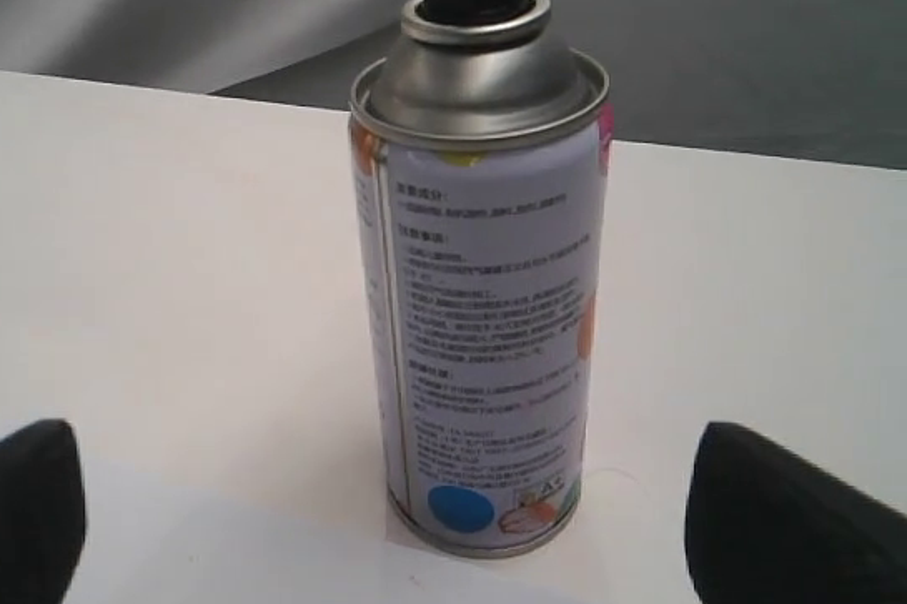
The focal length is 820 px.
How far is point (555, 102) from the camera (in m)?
0.17
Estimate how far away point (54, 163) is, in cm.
47.4
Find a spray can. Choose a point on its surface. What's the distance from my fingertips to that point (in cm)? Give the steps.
Where the fingertips would meet: at (384, 522), depth ≈ 12.0 cm
Spray can: at (480, 127), depth ≈ 16.8 cm
Ahead = object depth - fingertip depth = 16.8 - 12.0 = 4.8 cm
Right of the fingertips ≈ 2.0 cm
Down from the fingertips ≈ -6.8 cm
Total distance = √(ahead² + right² + down²) = √(4.8² + 2.0² + (-6.8)²) = 8.6 cm
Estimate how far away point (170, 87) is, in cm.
85.2
